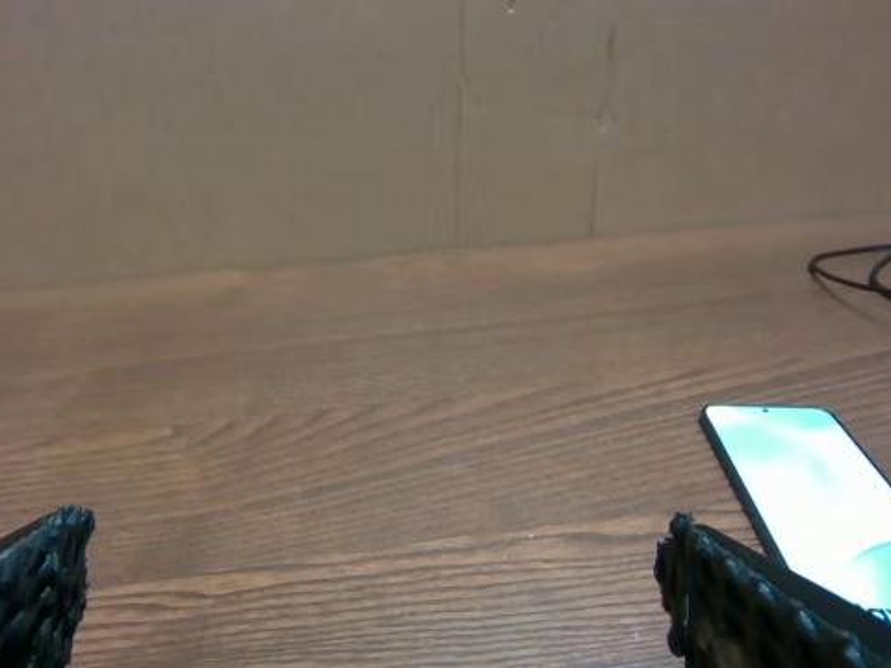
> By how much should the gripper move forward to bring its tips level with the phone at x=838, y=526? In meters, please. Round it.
The phone at x=838, y=526 is 0.15 m ahead.
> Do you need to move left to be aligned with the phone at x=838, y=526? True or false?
False
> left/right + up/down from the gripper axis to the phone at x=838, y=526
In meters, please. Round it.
It's 0.22 m right and 0.14 m down in the gripper's frame.
